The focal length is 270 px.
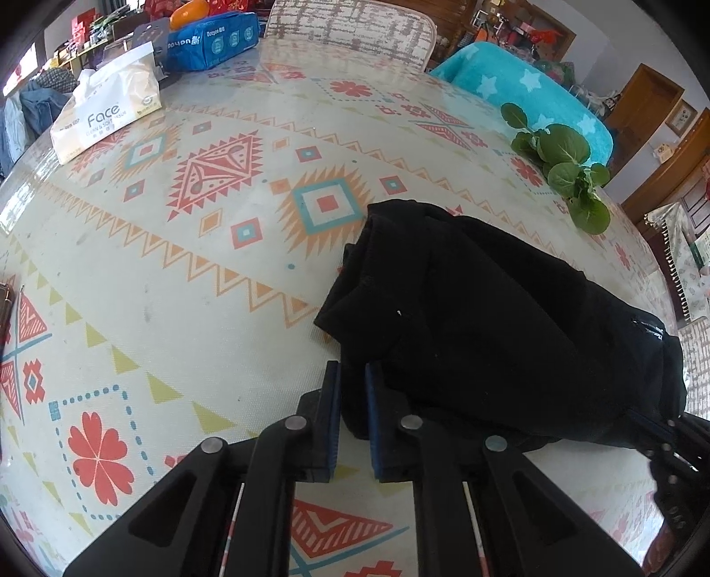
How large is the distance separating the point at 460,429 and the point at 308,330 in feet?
0.306

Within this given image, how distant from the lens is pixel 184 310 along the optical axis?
4.93 inches

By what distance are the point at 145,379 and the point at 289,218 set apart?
0.126 m

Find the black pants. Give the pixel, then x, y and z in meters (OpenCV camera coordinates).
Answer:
[488, 310], at (0.073, 0.007, 0.134)

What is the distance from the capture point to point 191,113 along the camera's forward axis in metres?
0.196

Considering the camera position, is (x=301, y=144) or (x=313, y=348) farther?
(x=301, y=144)

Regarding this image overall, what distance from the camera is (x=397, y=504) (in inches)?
4.21

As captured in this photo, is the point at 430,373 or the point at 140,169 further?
the point at 140,169

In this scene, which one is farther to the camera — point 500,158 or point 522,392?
point 500,158

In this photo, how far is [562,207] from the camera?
262mm

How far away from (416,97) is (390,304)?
32.9 cm

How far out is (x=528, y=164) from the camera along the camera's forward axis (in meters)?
0.285

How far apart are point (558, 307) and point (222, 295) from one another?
22.3 centimetres

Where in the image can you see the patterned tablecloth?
(177, 266)

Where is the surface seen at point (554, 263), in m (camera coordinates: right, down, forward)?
(0.156, -0.026, 0.167)

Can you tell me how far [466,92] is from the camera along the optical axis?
0.369m

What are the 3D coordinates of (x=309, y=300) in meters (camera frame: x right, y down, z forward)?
(-0.023, 0.001, 0.143)

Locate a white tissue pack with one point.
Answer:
(106,116)

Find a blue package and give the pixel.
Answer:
(208, 31)

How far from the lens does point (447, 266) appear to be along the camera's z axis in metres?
0.145

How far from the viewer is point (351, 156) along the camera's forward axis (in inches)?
7.85
